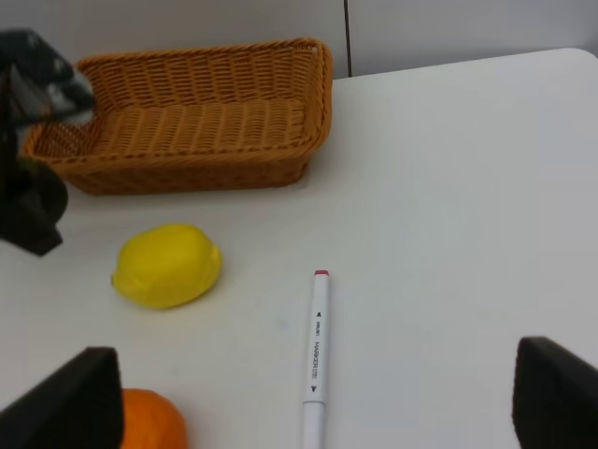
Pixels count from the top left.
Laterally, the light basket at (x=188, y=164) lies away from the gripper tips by 10.1 centimeters left.
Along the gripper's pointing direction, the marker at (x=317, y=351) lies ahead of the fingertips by 25.0 centimeters.
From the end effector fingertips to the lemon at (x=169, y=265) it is 33.2 centimeters.
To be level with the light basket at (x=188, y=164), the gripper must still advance 39.1 centimeters.
